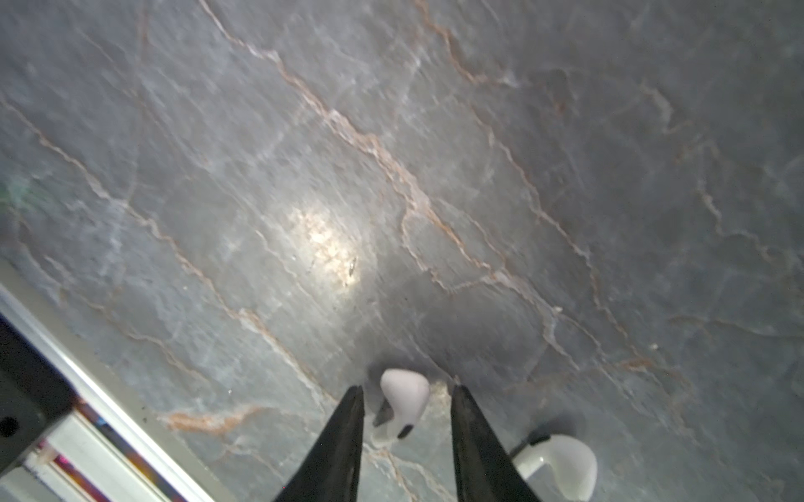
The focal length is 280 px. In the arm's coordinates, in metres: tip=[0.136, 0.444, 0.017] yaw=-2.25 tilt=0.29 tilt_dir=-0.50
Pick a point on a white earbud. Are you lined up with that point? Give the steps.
White earbud: pixel (562, 452)
Where the gripper would land: (406, 401)
Gap right in the image ≈ 0.053 m
Gap up in the image ≈ -0.015 m
Image right, in the arm's axes = (cos(yaw), sin(yaw)) = (cos(-2.25), sin(-2.25)) = (-0.628, -0.778)
Image up, in the arm's axes = (-sin(yaw), cos(yaw)) = (0.778, -0.628)
Move = gap right · image right + gap up · image up = 0.053 · (-0.628, -0.778) + (-0.015) · (0.778, -0.628) = (-0.045, -0.032) m
Goal = tip + move = (0.136, 0.444) + (-0.045, -0.032) = (0.091, 0.412) m
Distance to move = √((-0.045)² + (-0.032)²) = 0.055 m
Lined up (within 0.02 m)? 0.055 ≥ 0.02, so no
